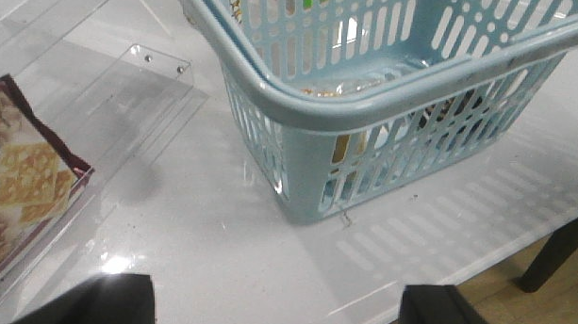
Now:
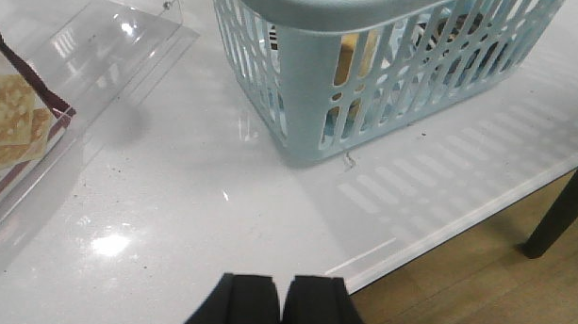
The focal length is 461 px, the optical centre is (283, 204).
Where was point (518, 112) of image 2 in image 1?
[503, 175]
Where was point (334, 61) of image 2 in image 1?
[332, 148]
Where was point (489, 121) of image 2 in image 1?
[477, 184]
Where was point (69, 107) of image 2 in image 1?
[90, 168]
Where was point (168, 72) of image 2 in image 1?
[180, 131]
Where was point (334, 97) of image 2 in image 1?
[332, 172]
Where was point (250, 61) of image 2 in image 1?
[256, 131]
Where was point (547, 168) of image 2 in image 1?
[530, 229]
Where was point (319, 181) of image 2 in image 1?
[318, 239]
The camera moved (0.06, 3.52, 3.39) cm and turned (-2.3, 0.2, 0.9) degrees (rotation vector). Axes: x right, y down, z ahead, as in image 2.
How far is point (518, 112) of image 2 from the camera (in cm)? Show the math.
In image 1: (503, 175)
Lens distortion: small
Corrected for the turn = (503, 175) rotated by (2.3, -0.2, -0.9) degrees = (501, 153)
Parallax in y = 153 - 112 = 41 px
Pixels from centre = 153 - 204 = -51 px
Depth = (focal length * move down - pixels from centre * move ahead) / parallax = (461 * 3.52 - (-51) * 3.39) / 41 = (1622.72 - (-172.89)) / 41 = 1795.61 / 41 = 43.8 cm
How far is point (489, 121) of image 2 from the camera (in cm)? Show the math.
In image 1: (477, 184)
Lens distortion: small
Corrected for the turn = (477, 184) rotated by (2.3, -0.2, -0.9) degrees = (475, 162)
Parallax in y = 162 - 121 = 41 px
Pixels from centre = 162 - 204 = -42 px
Depth = (focal length * move down - pixels from centre * move ahead) / parallax = (461 * 3.52 - (-42) * 3.39) / 41 = (1622.72 - (-142.38)) / 41 = 1765.1 / 41 = 43.1 cm
